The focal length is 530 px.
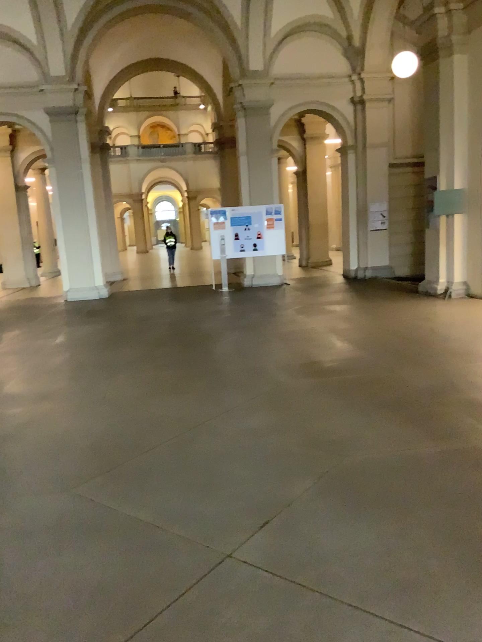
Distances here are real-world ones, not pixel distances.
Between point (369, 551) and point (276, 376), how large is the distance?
2.66m

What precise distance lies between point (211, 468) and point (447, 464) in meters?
1.35

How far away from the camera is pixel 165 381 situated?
4867mm

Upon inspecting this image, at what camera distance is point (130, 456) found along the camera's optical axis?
338 centimetres

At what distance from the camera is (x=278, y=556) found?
7.45 ft

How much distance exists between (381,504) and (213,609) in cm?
105

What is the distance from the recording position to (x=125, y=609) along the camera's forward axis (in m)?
2.00

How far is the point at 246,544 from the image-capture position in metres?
2.38

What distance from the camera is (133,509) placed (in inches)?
108

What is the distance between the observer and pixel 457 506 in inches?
101

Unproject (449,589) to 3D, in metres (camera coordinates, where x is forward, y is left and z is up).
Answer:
(2.02, -0.79, -1.04)

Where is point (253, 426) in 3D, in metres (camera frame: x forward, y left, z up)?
(3.79, -0.10, -0.80)

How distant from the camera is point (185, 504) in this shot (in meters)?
2.75

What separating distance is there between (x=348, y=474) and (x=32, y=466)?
1.94 meters

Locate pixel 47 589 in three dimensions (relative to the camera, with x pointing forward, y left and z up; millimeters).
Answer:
(2148, 774, -1111)

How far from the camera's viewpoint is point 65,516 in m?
2.70
